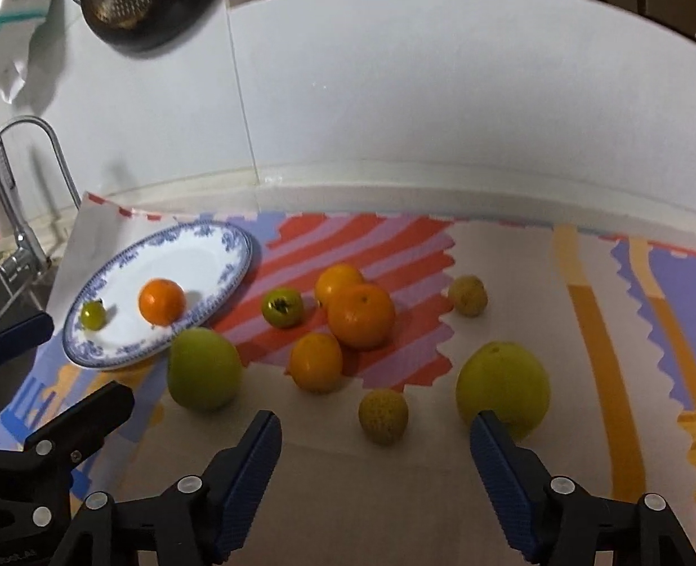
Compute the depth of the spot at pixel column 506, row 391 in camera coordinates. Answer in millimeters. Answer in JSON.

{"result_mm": 139}

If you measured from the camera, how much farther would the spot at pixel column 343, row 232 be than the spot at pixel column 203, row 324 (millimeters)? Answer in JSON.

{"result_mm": 79}

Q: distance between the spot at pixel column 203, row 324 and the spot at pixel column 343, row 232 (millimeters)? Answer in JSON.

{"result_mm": 160}

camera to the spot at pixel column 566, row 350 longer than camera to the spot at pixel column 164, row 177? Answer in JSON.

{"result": false}

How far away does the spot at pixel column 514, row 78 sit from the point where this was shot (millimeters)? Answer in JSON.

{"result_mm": 241}

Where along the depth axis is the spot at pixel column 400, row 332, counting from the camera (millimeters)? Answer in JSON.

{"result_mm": 232}

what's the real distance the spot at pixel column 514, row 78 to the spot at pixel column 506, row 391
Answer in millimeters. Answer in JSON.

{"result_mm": 262}

